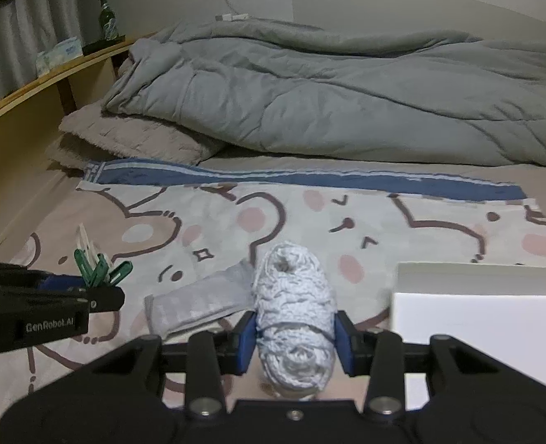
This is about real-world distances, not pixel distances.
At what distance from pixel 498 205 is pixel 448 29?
0.729 metres

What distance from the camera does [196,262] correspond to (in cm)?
44.4

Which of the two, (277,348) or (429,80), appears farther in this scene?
(429,80)

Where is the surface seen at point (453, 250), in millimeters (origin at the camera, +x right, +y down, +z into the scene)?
(257, 38, 382)

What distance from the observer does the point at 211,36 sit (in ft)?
2.593

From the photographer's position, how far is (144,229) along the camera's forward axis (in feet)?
1.700

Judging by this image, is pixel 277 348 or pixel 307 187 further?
pixel 307 187

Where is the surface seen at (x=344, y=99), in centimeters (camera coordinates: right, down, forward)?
(15.5, -27.5, 62.9)

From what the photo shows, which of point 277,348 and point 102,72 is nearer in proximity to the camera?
point 277,348

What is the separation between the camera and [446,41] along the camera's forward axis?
736 mm

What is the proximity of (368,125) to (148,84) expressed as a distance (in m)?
0.501

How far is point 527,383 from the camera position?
0.148 feet

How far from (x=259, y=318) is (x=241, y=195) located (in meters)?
0.404

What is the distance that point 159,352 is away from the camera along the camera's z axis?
81 mm

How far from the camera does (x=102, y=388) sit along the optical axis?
55 millimetres

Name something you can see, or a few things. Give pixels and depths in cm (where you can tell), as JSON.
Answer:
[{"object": "green bottle", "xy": [107, 17], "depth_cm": 95.4}, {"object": "clear plastic bag", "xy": [205, 302]}, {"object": "open white box", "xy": [485, 286], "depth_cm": 30.2}, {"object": "wooden shelf", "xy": [36, 84]}]

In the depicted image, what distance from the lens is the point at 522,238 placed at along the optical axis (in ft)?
1.172

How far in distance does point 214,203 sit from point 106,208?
25.0 centimetres
